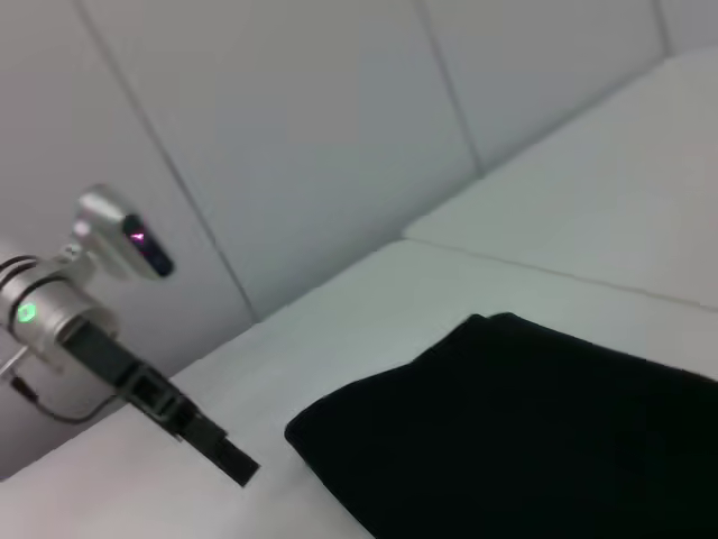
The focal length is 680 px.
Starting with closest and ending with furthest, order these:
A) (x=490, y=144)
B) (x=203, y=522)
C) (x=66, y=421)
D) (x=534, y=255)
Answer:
1. (x=203, y=522)
2. (x=534, y=255)
3. (x=66, y=421)
4. (x=490, y=144)

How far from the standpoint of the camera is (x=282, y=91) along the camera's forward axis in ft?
2.870

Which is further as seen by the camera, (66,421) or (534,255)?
(66,421)

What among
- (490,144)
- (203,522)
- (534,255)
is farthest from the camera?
(490,144)

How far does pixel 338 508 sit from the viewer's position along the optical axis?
0.492m

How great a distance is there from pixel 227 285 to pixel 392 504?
50.8cm

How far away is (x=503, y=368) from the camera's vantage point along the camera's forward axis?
0.552m

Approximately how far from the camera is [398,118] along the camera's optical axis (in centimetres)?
95.1

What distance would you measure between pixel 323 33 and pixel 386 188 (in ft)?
0.737

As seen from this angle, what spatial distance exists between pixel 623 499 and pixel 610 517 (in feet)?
0.047

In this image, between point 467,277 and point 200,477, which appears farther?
point 467,277

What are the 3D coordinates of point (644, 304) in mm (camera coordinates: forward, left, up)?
(555, -226, -27)

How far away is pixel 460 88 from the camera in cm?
97.9

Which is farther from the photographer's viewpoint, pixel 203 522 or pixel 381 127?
pixel 381 127

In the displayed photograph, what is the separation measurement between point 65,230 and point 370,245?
0.401 meters

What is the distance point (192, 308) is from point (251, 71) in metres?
0.314

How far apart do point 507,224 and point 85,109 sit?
1.666ft

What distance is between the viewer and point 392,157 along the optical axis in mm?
963

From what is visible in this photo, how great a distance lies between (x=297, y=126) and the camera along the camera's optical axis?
0.895m

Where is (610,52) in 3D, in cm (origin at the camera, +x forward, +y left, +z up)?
(107.0, -38.2, 34.2)

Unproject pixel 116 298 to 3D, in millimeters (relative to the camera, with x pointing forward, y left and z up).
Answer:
(855, 312, -33)

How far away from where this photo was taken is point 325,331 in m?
0.761

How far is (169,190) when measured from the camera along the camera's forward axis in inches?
33.41
